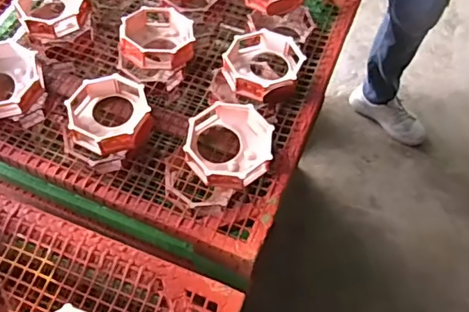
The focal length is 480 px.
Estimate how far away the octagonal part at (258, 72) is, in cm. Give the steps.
Edge pixels: (222, 58), (306, 58)
True span ≈ 13.3 cm
Apparent span = 306 − 222 = 84 px
Distance from the camera = focal length × true span ÷ apparent span = 480 × 13.3 ÷ 84 = 76.0 cm
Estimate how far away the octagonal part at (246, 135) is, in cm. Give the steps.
Edge pixels: (183, 146), (271, 146)
True span ≈ 12.5 cm
Apparent span = 271 − 183 = 88 px
Distance from the camera = focal length × true span ÷ apparent span = 480 × 12.5 ÷ 88 = 68.2 cm
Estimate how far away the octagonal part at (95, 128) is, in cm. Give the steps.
Edge pixels: (67, 115), (151, 115)
True span ≈ 12.4 cm
Apparent span = 151 − 67 = 84 px
Distance from the camera = focal length × true span ÷ apparent span = 480 × 12.4 ÷ 84 = 70.9 cm
